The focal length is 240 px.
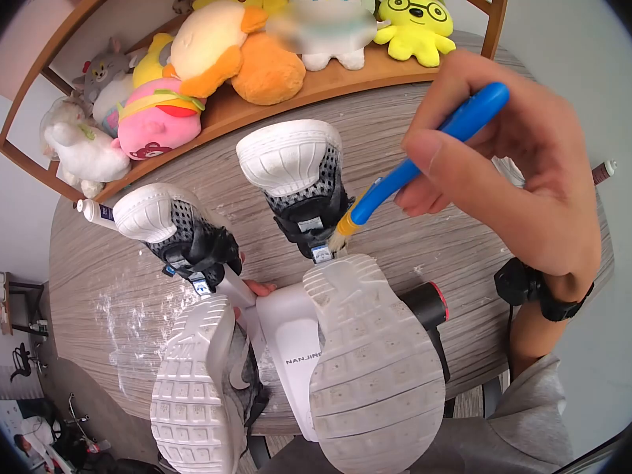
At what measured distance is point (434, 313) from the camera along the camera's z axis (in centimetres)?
25.7

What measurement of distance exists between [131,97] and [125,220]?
31.8 centimetres

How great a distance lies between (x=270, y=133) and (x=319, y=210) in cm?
7.4

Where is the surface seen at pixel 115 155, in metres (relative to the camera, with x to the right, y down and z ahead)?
(-0.375, -0.150, 0.317)

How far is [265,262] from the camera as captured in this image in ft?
1.189

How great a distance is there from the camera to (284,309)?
0.921ft

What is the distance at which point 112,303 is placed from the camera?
39.8cm

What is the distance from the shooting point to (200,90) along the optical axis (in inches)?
11.26

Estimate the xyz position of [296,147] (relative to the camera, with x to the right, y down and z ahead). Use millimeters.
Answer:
(-12, -52, 134)

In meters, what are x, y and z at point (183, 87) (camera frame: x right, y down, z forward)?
(-0.209, -0.235, 0.286)

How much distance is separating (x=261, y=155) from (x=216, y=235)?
0.381 feet

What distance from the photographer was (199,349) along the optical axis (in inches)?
6.50

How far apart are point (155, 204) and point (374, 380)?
18.4cm

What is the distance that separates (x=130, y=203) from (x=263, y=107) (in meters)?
0.304

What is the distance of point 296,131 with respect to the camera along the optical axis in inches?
5.23

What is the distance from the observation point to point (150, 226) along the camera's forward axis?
15.2 cm

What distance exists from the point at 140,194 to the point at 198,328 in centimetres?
12.0

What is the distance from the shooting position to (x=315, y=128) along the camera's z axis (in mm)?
142
